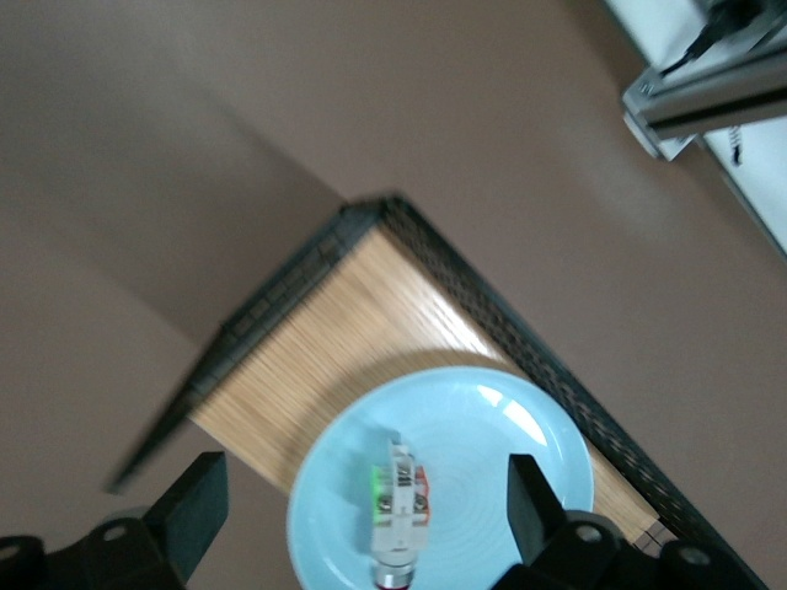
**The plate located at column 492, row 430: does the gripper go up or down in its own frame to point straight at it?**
down

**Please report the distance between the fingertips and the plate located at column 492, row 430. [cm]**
13.9

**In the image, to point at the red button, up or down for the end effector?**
down

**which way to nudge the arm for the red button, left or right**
right

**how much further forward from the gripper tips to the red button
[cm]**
10.5

